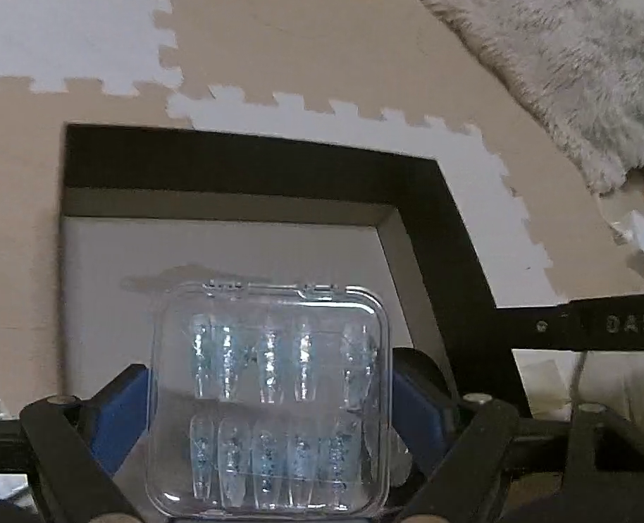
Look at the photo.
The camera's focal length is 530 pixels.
- Along the viewing direction, how far away is the surface at <370, 195>? (in cm) No need to be exact.
- 30 centimeters
- Along the viewing direction, how far away is the surface at <567, 68>? (in cm) No need to be exact.
- 48 centimeters
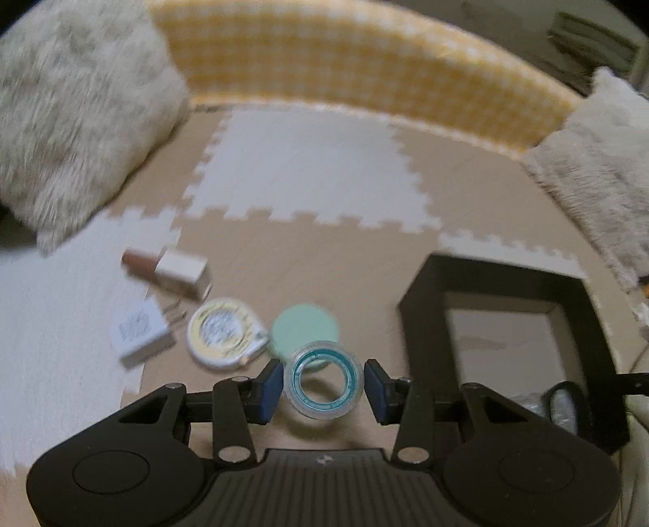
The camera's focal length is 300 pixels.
- Along the viewing direction, how far away is the surface at <427, 367>? (in cm) No need to be exact.
- 19 centimeters
- Along the viewing direction, how far away is the surface at <481, 199>? (in cm) No need to be exact.
- 39 centimeters
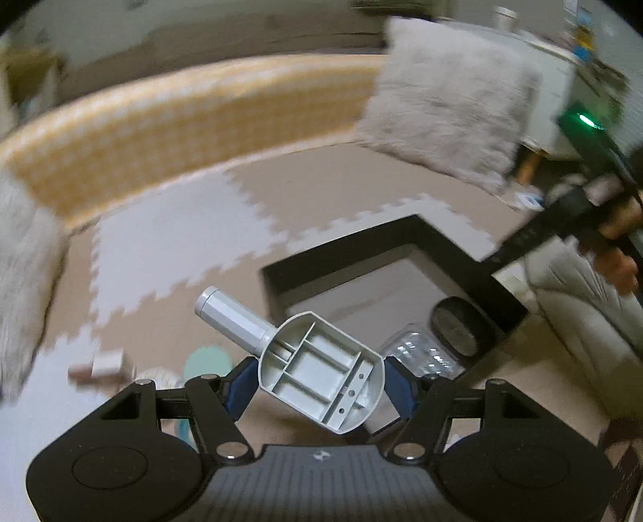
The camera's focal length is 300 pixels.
- Along the viewing direction, how far away is the surface at <387, 117>? (in cm) No need to be exact.
- 56 centimeters
- Along the viewing direction, how far away is the surface at <185, 234>? (in cm) No need to be exact.
- 42 centimeters
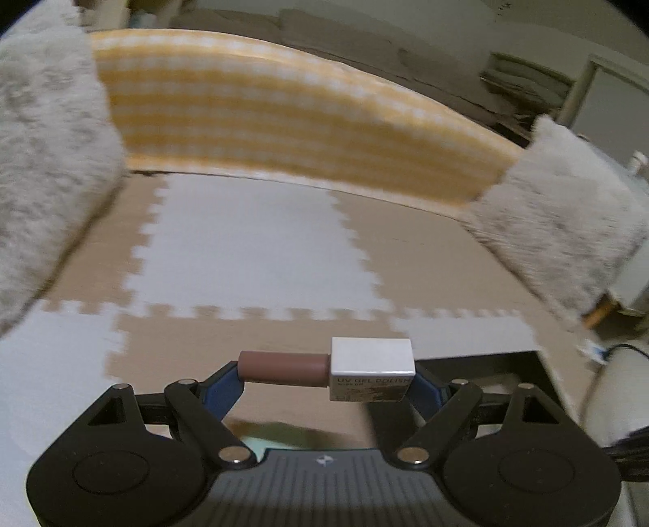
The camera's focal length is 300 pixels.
- Along the viewing direction, how far away is the surface at <190, 354>? (in cm) No need to be exact.
- 23 centimeters
- Along the viewing direction, how far away is the surface at <209, 359>? (in cm) No need to be exact.
- 24 centimeters
